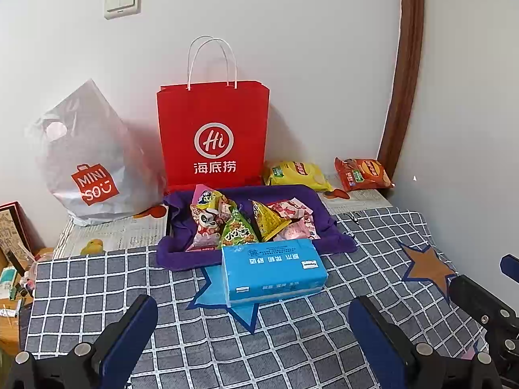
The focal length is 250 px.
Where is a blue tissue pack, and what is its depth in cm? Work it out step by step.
Position in the image: (260, 271)
Edges: (222, 277), (322, 263)
Apparent size = √((322 − 222)² + (277 − 263)²) = 101 px
True size ≈ 15.7 cm
Distance from the camera = focal length × true size / apparent size = 250 × 15.7 / 101 = 38.9 cm
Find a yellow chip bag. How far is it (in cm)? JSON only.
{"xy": [287, 172], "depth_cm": 63.0}
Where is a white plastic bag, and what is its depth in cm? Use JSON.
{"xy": [94, 168], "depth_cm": 41.3}
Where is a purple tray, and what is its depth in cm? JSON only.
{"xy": [172, 255], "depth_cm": 39.9}
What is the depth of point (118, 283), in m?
0.382
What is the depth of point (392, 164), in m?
0.740
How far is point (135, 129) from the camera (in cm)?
53.4
